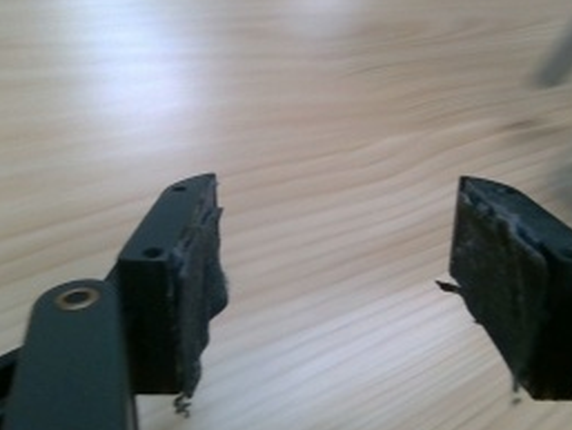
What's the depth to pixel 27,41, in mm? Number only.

210

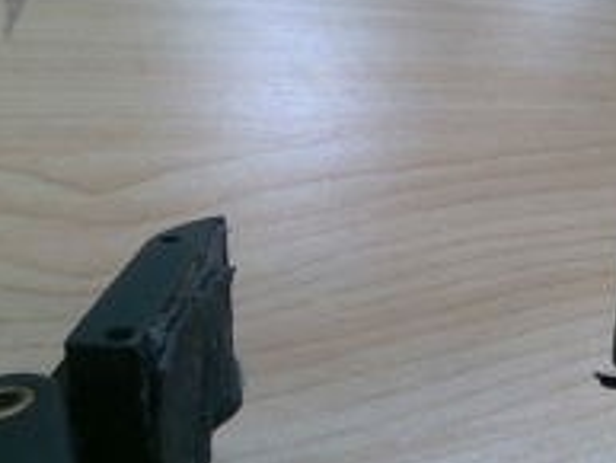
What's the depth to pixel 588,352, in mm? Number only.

151

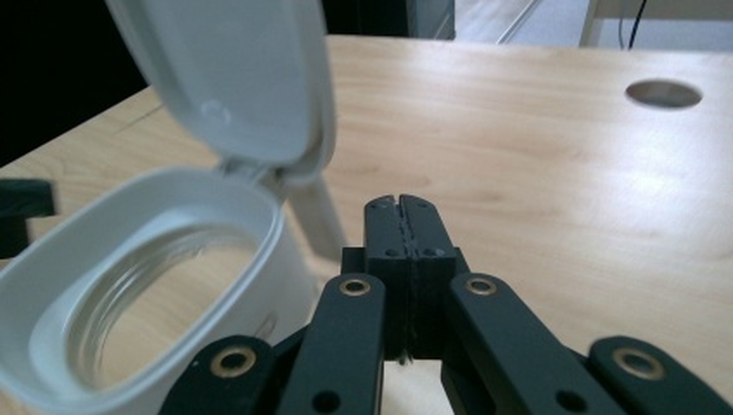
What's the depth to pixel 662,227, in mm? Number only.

207

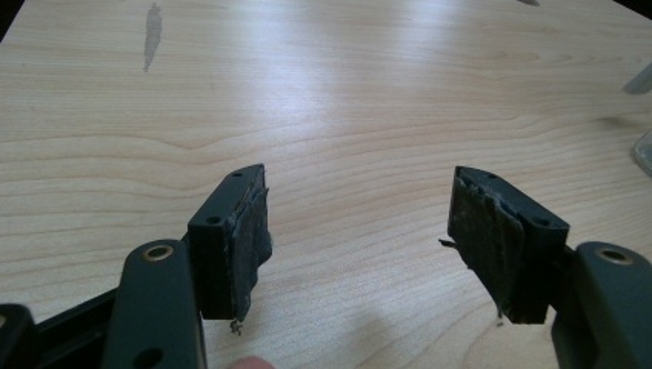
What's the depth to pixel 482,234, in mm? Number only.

85

